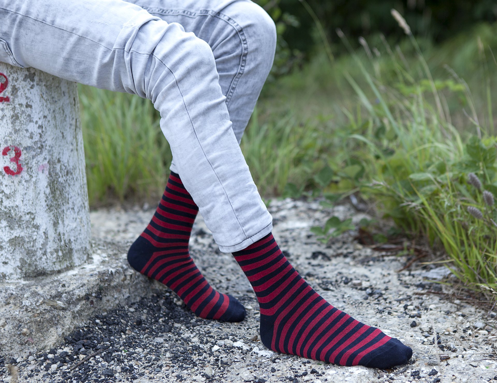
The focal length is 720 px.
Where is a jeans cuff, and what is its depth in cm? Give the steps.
Pixel: (247, 240)
Endpoints: (223, 252), (272, 228)
Apparent size = √((272 - 223)² + (252 - 228)²) = 55 px
Real size ≈ 9.1 cm
Distance = focal length × real size / apparent size = 720 × 9.1 / 55 = 119.1 cm
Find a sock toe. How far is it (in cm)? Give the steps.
Pixel: (388, 355)
Endpoints: (359, 363), (411, 348)
Apparent size = √((411 - 359)² + (363 - 348)²) = 54 px
Real size ≈ 9.3 cm
Distance = focal length × real size / apparent size = 720 × 9.3 / 54 = 124.0 cm
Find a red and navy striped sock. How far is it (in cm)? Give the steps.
Pixel: (310, 316)
Endpoints: (233, 253), (388, 367)
Apparent size = √((388 - 233)² + (367 - 253)²) = 192 px
Real size ≈ 34.0 cm
Distance = focal length × real size / apparent size = 720 × 34.0 / 192 = 127.5 cm
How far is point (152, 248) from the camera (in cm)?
147.5
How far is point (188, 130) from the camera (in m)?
1.18
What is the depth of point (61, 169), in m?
1.39
